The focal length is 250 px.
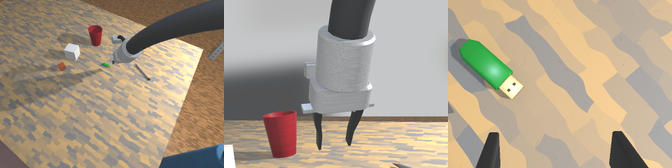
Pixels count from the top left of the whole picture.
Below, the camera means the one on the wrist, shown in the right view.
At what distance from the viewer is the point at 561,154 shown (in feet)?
0.54

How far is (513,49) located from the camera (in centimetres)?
17.1

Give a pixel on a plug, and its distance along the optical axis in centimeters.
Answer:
[490, 68], 16.2 centimeters

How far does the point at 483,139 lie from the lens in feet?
0.54

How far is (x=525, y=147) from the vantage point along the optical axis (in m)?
0.17

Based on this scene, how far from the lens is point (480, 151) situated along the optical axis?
163 mm
